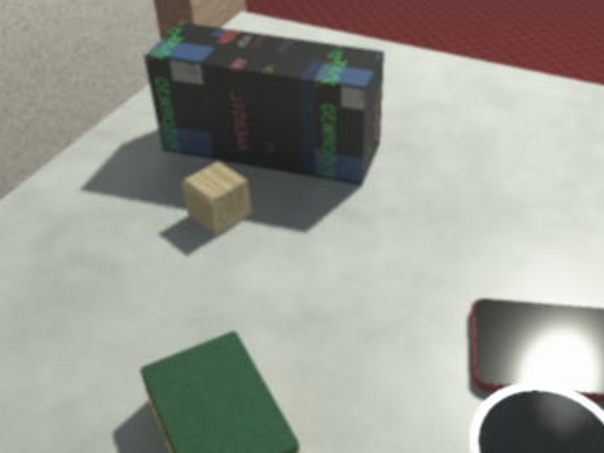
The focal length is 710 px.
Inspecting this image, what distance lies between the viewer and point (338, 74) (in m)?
0.525

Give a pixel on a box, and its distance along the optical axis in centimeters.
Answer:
(267, 101), 54.3 centimeters

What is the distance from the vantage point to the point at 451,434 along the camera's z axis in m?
0.394

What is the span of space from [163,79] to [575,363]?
0.366 meters

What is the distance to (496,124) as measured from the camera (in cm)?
63.0

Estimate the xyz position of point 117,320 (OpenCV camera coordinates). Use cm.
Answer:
(-11.8, 6.0, 47.0)

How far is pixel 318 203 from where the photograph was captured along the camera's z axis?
553mm

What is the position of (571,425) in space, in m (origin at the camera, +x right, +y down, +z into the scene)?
(0.126, 0.093, 0.322)

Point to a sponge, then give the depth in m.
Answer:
(221, 425), 0.372 m

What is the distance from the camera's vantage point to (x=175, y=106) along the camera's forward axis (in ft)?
1.889

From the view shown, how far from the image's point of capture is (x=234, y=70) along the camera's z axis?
535mm

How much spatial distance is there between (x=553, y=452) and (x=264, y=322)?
0.200 m

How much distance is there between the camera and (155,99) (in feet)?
1.896

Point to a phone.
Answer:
[594,353]

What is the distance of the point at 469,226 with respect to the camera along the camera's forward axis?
526mm
